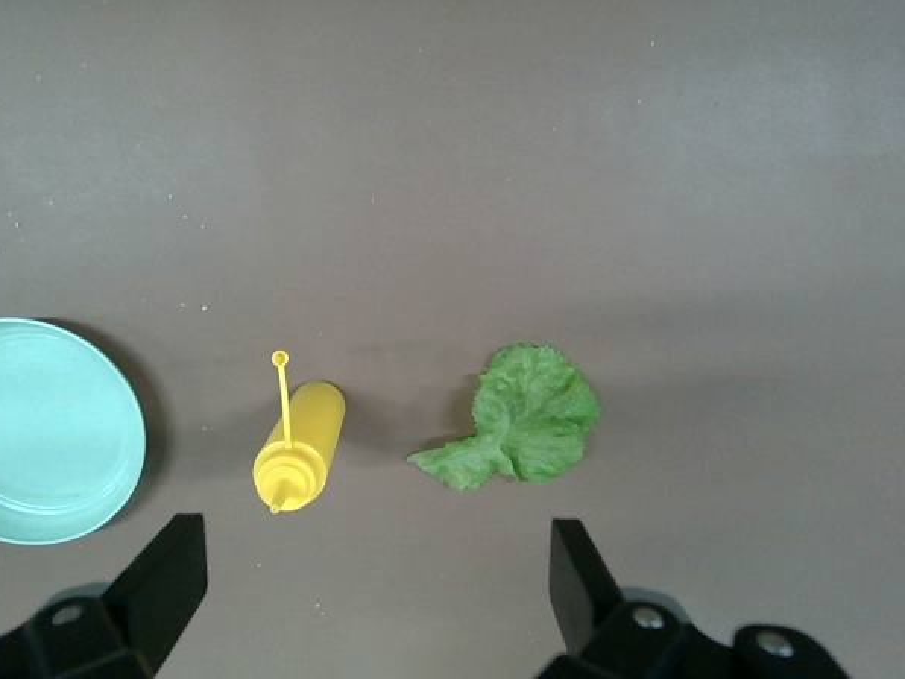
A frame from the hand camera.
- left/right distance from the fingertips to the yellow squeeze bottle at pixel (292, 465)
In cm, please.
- Estimate: 6.9 cm left.
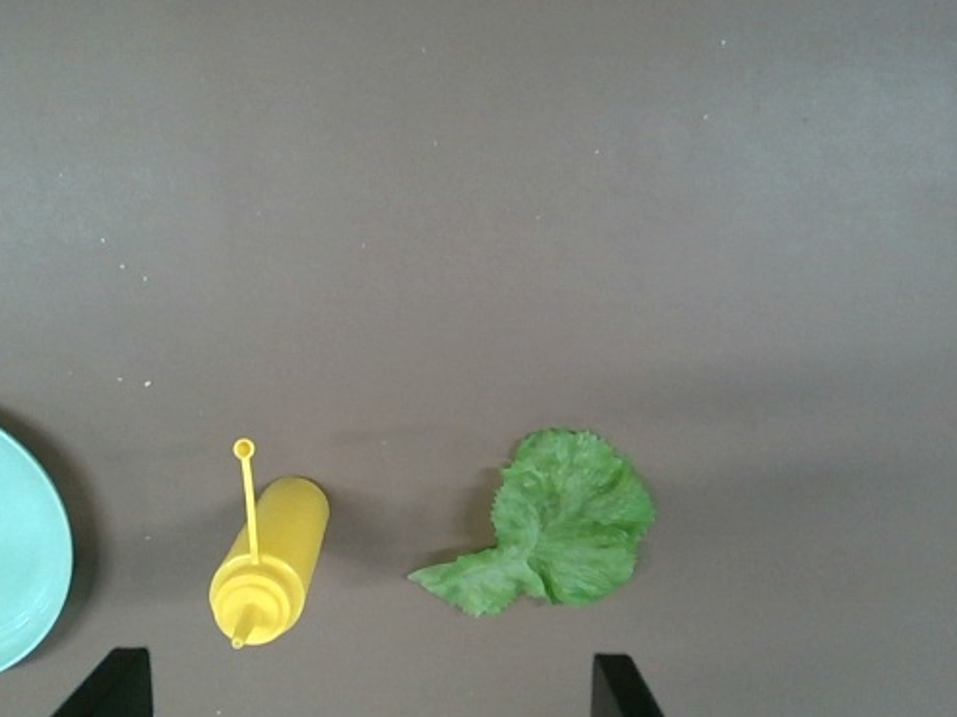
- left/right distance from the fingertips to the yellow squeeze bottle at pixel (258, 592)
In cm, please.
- Estimate: 7.0 cm left.
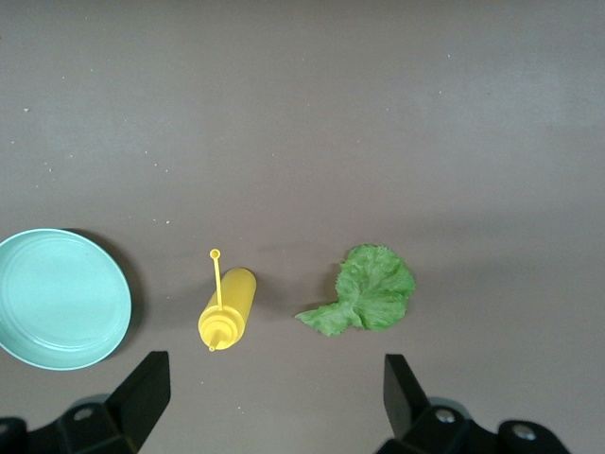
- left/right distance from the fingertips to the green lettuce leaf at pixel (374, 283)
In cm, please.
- Estimate: 11.1 cm right.
